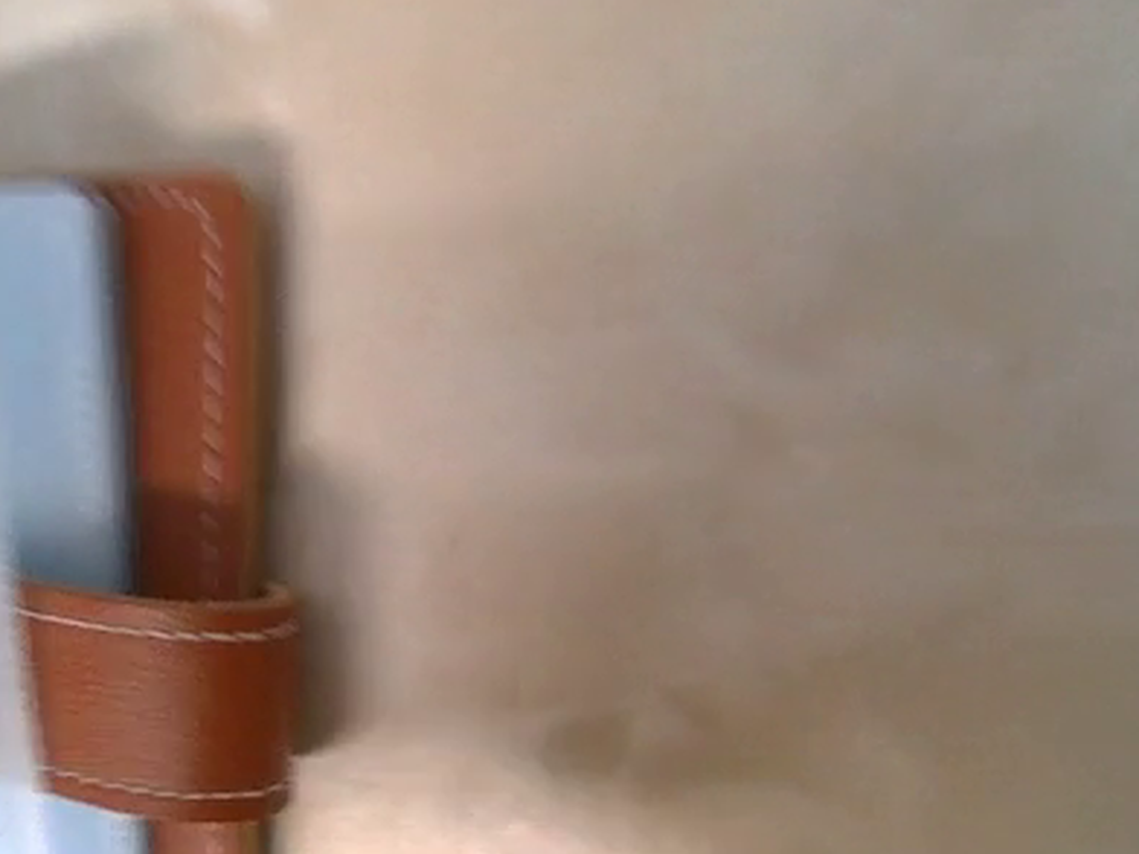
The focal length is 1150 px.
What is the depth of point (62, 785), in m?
0.12
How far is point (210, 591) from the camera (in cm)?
11.5
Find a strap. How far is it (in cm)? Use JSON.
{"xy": [158, 698], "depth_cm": 10.9}
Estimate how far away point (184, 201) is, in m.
0.11
